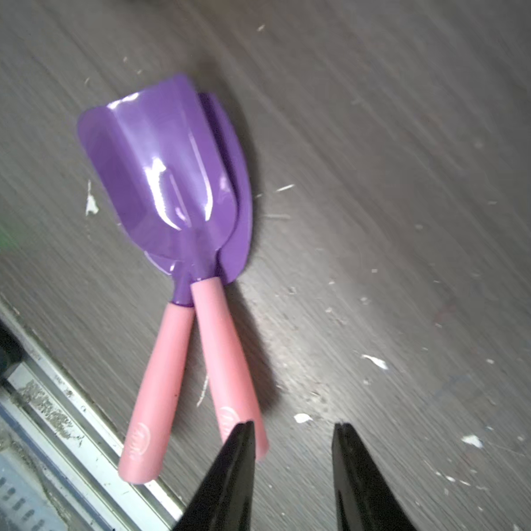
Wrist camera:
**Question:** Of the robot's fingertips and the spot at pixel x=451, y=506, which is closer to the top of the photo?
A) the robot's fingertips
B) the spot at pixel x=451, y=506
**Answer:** A

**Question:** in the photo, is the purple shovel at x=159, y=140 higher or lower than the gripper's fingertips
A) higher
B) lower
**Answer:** A

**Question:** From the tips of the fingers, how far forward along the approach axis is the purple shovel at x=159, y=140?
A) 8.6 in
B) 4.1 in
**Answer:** B

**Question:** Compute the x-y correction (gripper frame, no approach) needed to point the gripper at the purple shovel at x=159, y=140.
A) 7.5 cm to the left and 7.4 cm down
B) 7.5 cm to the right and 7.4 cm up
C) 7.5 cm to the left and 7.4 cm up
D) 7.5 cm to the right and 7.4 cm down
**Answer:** C

